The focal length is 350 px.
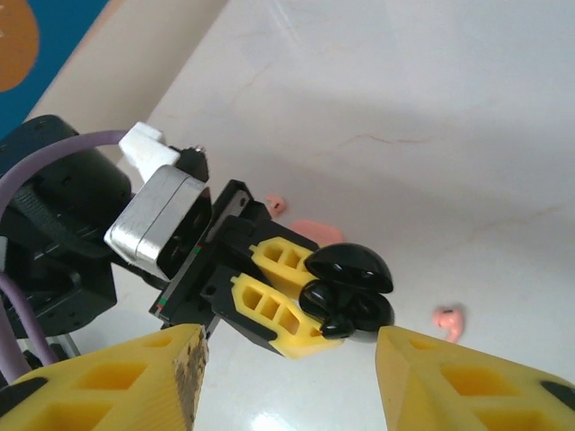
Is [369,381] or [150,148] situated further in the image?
[369,381]

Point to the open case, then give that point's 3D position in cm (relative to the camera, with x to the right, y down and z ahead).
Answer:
(352, 269), at (3.2, 2.6, 16.7)

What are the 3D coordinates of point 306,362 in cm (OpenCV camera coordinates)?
(2.0, 13.3, 31.5)

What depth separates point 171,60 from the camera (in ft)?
2.23

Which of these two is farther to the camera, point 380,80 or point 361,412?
point 380,80

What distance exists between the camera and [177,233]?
154 millimetres

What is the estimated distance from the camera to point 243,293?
18.9cm

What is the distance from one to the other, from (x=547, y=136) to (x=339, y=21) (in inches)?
11.94

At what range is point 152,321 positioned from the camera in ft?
1.40

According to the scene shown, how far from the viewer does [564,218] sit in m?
0.26

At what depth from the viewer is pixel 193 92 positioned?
582 mm

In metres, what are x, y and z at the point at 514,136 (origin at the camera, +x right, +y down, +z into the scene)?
(0.199, -0.067, 0.302)

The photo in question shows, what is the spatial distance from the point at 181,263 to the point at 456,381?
0.14 meters

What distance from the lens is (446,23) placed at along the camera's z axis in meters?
0.38

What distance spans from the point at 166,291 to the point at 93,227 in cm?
5.7

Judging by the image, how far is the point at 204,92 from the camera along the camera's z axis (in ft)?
1.85

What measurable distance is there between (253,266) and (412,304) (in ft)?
0.53

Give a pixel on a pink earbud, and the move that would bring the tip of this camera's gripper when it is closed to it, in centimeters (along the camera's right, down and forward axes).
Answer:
(449, 319), offset (12.2, 4.4, 16.7)

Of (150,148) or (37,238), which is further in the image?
(37,238)
